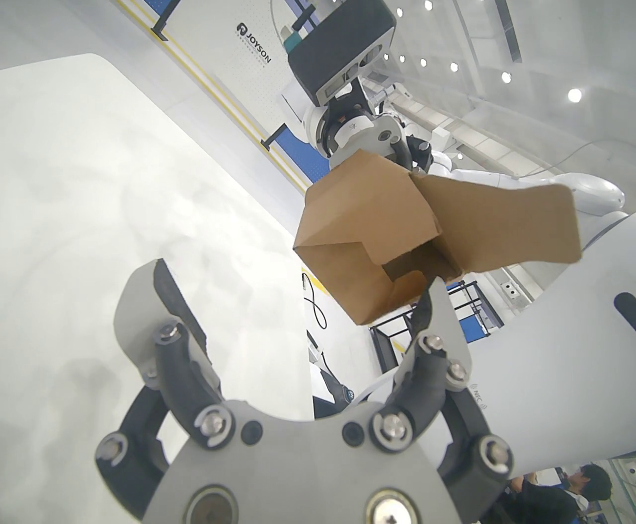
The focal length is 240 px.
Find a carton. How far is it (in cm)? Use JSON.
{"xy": [362, 233], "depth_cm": 12.8}
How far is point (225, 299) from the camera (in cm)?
36.7
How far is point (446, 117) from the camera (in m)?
5.477
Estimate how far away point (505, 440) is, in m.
0.315
